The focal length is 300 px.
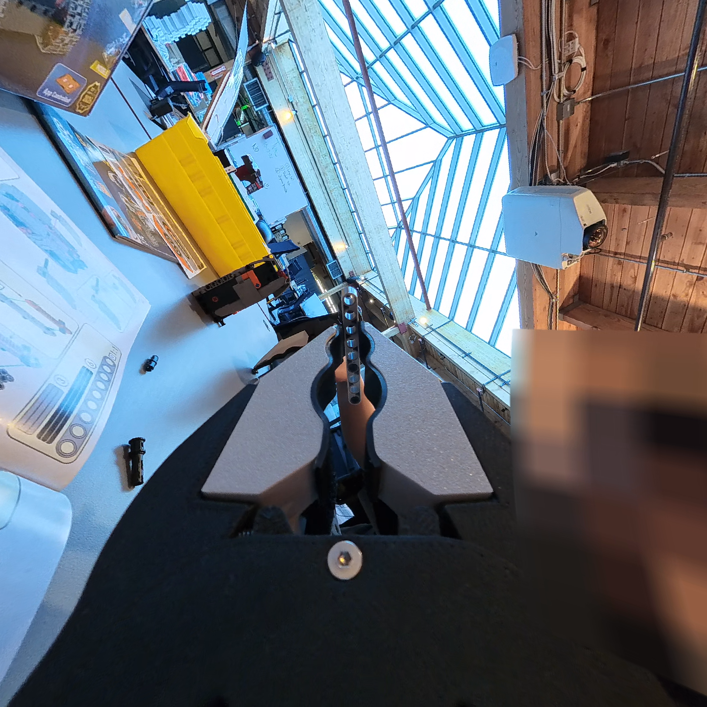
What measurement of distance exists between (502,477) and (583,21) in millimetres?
3316

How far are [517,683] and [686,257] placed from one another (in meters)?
3.31

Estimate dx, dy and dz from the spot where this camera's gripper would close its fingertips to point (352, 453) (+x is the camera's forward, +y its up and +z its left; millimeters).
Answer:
(294, -164, 0)

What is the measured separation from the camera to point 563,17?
191.7 centimetres

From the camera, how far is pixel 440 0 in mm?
4334

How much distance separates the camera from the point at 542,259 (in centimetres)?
230.9

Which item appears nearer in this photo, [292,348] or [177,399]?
[177,399]

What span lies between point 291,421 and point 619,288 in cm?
374.7

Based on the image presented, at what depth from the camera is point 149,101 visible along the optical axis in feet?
3.08

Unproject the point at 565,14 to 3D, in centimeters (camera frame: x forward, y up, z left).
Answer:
(190.6, 218.0, -135.9)

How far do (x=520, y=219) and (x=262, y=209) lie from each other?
9.024 feet

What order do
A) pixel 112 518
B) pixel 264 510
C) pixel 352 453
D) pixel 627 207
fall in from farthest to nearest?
1. pixel 627 207
2. pixel 352 453
3. pixel 112 518
4. pixel 264 510

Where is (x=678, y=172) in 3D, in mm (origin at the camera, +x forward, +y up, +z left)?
(2021, 1236, -2214)

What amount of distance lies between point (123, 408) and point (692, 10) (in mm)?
3121

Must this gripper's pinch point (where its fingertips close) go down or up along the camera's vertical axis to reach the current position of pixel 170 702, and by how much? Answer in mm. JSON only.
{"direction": "down", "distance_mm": 58}

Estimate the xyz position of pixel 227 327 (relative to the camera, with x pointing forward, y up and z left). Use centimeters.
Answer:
(44.4, 3.9, 18.9)

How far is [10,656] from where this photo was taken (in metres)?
0.07

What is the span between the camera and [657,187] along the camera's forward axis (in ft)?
6.57

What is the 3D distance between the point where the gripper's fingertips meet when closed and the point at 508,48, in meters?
2.94

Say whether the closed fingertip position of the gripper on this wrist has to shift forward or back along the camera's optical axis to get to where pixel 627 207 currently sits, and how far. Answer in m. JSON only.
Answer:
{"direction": "forward", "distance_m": 2.222}

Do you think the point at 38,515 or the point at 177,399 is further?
the point at 177,399

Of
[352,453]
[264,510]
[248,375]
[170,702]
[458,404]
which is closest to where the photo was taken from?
[170,702]

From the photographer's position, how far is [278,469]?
0.07 m

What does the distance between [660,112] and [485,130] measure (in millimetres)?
3640

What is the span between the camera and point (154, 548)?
0.06 m

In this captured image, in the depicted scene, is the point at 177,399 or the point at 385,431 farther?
the point at 177,399

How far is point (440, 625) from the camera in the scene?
0.04 m
